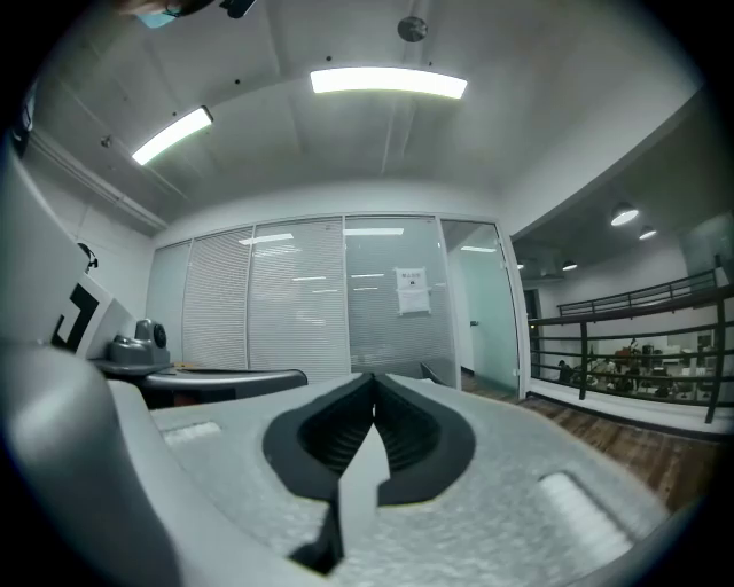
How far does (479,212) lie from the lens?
6.784 feet

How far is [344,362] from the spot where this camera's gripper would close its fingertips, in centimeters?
170.9

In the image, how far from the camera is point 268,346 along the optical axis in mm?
1642

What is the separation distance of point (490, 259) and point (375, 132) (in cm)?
240.3

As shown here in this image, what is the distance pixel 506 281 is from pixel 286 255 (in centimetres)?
282.5

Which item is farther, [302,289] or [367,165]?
[367,165]

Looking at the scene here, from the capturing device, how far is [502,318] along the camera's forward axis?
6.890 feet

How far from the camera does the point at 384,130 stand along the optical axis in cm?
180.4

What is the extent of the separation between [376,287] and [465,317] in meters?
2.114

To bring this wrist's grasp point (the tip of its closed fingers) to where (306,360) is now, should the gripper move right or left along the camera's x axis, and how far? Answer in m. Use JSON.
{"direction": "left", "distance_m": 0.633}

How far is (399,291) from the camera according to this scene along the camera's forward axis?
181.6 cm

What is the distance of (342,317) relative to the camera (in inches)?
68.38

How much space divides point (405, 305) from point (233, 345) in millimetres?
1978

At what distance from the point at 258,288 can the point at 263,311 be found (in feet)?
0.877

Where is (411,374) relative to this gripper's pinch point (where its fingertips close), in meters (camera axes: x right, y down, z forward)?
(0.434, 0.833, 1.559)

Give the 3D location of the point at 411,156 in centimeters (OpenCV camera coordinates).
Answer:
(60.4, -193.5, 215.1)

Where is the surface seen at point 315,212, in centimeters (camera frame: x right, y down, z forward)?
(-64.6, -91.3, 194.2)

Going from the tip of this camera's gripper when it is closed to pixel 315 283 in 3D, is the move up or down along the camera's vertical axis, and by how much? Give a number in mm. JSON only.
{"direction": "up", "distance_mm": 105}

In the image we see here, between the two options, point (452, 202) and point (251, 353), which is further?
point (452, 202)

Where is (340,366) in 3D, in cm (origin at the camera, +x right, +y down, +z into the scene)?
(-29.8, 77.8, 164.1)

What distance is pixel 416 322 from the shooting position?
1.768m

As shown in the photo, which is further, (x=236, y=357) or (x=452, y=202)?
(x=452, y=202)

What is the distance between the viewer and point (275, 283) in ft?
5.813

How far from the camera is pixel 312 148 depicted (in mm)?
2017

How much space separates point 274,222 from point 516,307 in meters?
3.261
